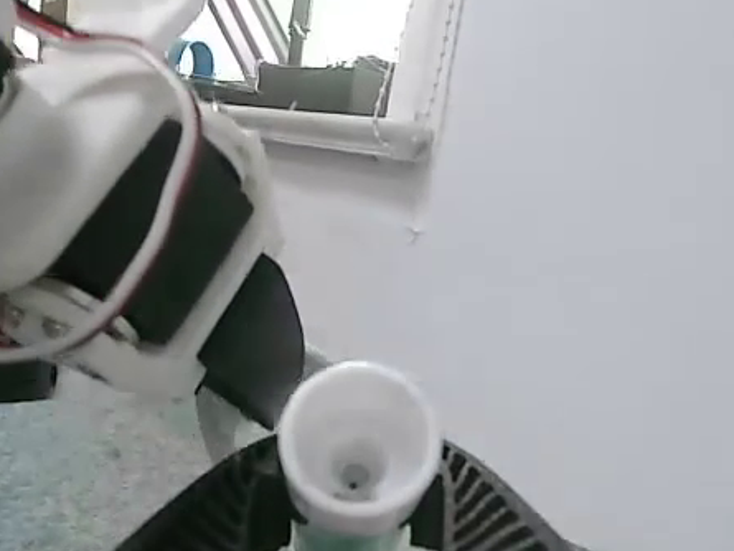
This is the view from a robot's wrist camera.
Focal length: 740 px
(1) Quick one: how much further out is the surface at (607, 442) than the white-capped green tube at pixel (352, 442) (inches)? Leave out the unit.
Solution: 15.2
(2) What's the depth to the surface at (436, 43) (inches)? Leave out the unit.
Solution: 25.6
(3) Which is nearer to us in this shot, the surface at (622, 150) or the surface at (211, 523)?
Solution: surface at (211, 523)
